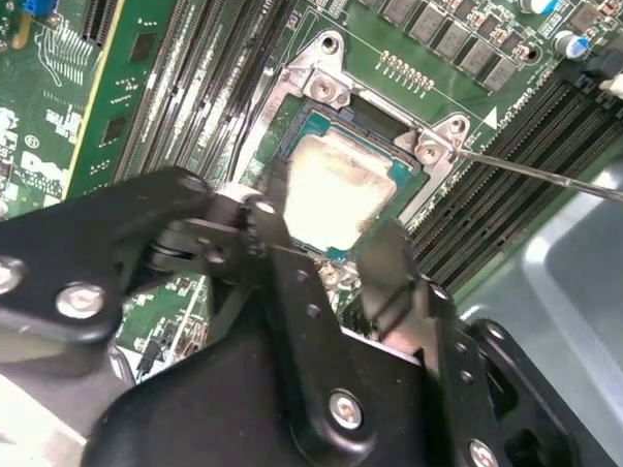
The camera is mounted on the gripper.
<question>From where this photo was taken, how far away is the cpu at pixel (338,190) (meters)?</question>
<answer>0.160 m</answer>
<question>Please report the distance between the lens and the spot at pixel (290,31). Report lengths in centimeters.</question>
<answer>13.4 cm</answer>
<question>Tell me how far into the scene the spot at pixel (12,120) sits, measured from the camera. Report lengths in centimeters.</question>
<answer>15.1 cm</answer>
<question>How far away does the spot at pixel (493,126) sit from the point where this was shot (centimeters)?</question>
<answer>15.4 cm</answer>
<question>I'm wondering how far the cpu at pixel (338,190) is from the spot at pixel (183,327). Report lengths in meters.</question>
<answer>0.115 m</answer>
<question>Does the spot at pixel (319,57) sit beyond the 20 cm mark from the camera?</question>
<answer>No</answer>
